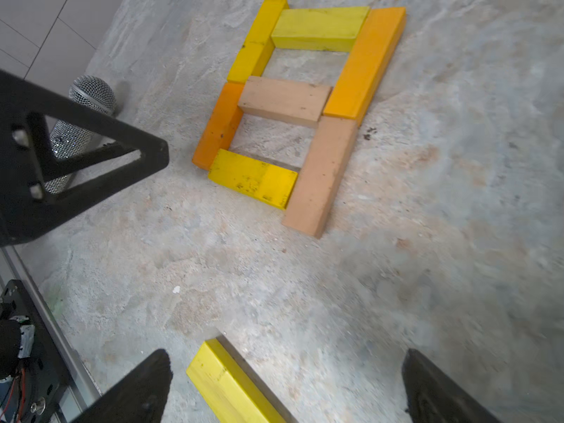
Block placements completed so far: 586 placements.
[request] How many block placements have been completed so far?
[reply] 586 placements
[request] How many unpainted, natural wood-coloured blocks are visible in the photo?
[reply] Two blocks
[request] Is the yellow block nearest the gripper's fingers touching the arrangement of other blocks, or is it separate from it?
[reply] Separate from it
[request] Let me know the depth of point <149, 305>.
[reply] 24.4 centimetres
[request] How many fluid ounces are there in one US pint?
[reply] 16 fluid ounces
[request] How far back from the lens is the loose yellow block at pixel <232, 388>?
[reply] 16.9 centimetres
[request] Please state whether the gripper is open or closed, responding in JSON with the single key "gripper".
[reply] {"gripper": "open"}
